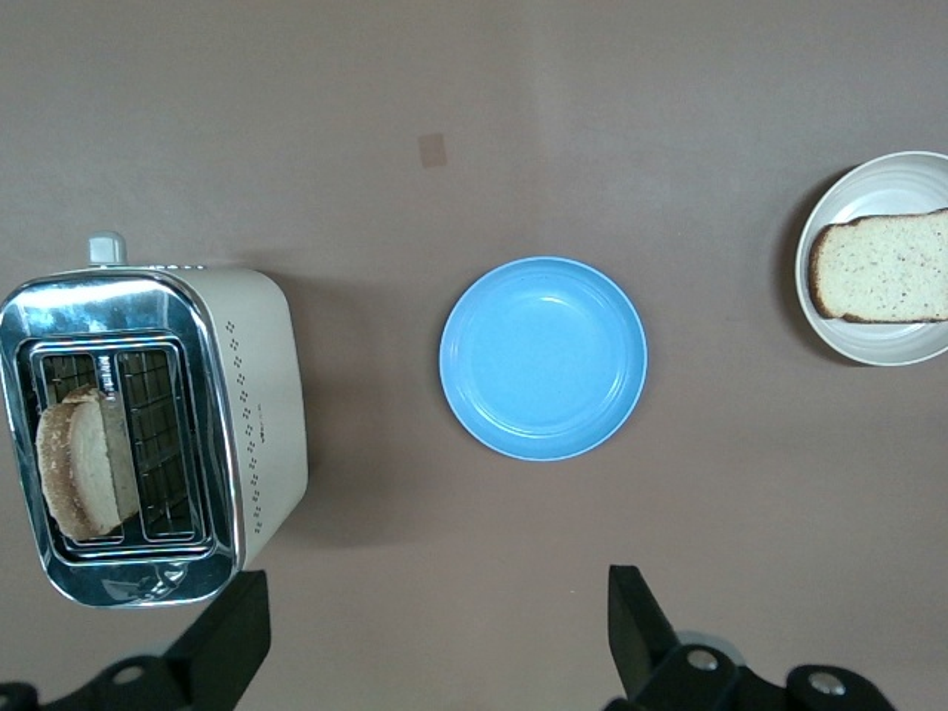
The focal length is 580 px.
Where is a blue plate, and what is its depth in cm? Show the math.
Location: (544, 356)
Endpoints: (440, 358), (646, 358)
Size in the image = 646 − 440 = 206 px
Physical size ≈ 20.0 cm
Depth = focal length × physical size ÷ size in the image = 580 × 20.0 ÷ 206 = 56.3 cm
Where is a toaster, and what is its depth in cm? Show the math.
Location: (185, 347)
Endpoints: (135, 267), (183, 601)
Size in the image = √((183 − 135)² + (601 − 267)²) = 337 px
Physical size ≈ 25.0 cm
Depth = focal length × physical size ÷ size in the image = 580 × 25.0 ÷ 337 = 43.0 cm
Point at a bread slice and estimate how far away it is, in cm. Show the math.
Location: (880, 265)
Endpoints: (878, 217), (878, 322)
Size in the image = 322 − 217 = 105 px
Physical size ≈ 9.9 cm
Depth = focal length × physical size ÷ size in the image = 580 × 9.9 ÷ 105 = 54.7 cm
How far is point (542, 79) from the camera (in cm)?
53.4
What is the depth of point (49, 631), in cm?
62.6
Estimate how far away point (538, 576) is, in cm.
61.5
